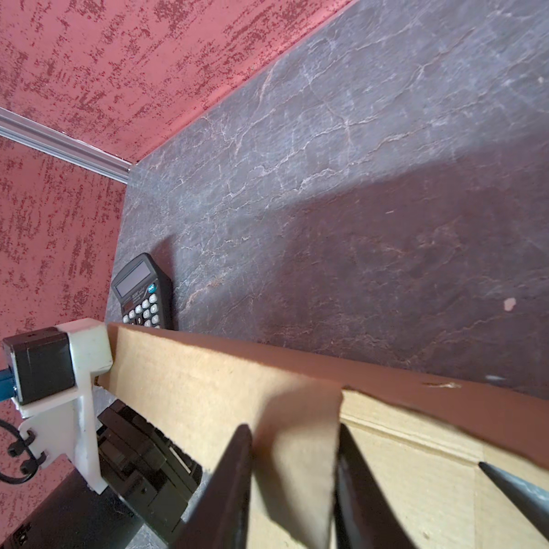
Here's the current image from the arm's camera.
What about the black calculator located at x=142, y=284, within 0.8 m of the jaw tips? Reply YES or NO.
YES
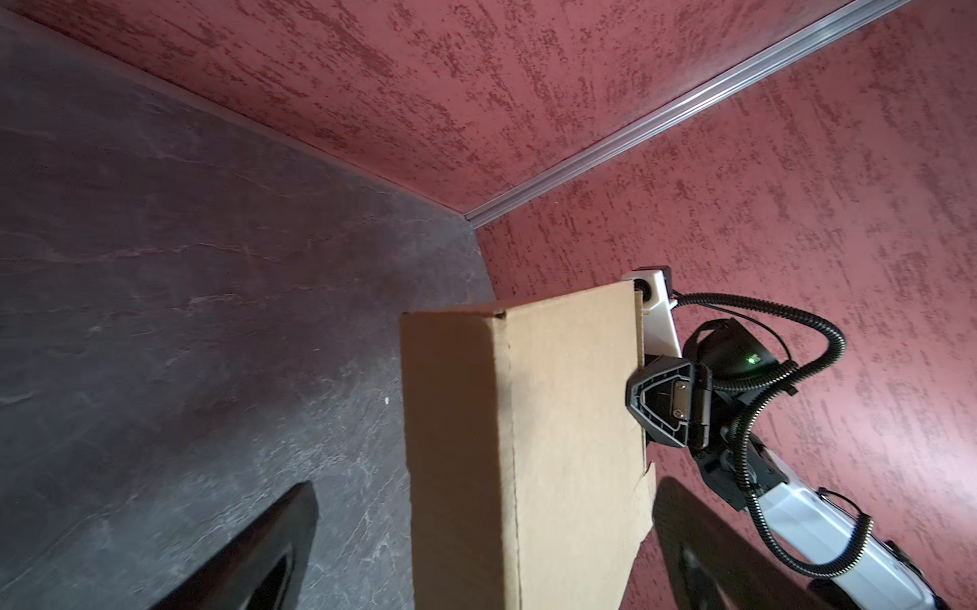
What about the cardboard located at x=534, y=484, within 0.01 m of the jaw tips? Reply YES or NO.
NO
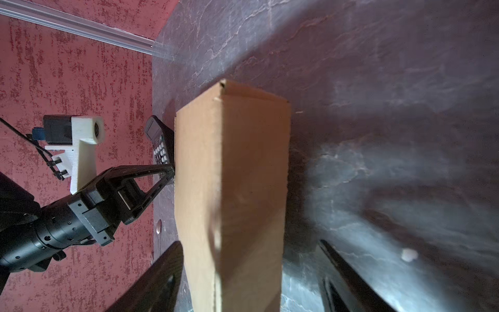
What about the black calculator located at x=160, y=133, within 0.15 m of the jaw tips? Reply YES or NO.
NO
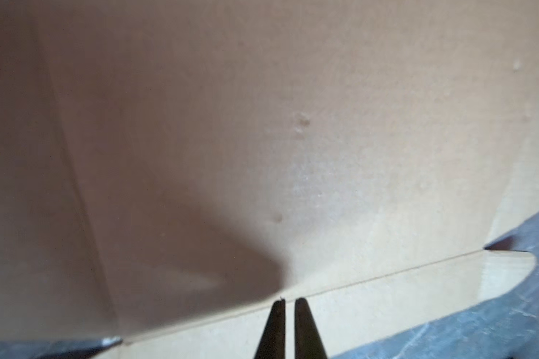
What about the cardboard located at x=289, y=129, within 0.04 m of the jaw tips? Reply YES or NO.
NO
